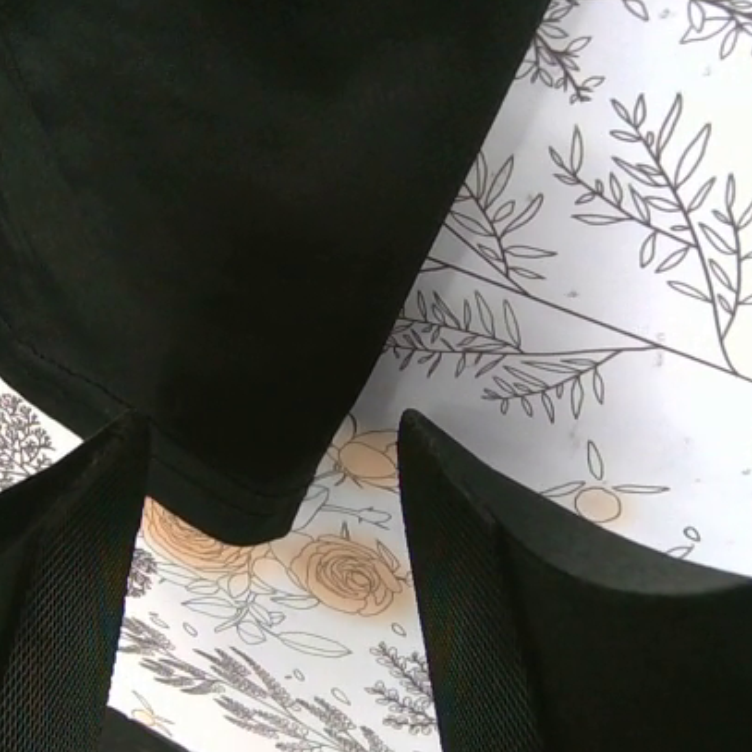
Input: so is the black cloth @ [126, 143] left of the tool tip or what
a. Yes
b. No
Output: a
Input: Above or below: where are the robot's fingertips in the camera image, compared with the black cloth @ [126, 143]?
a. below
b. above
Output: a
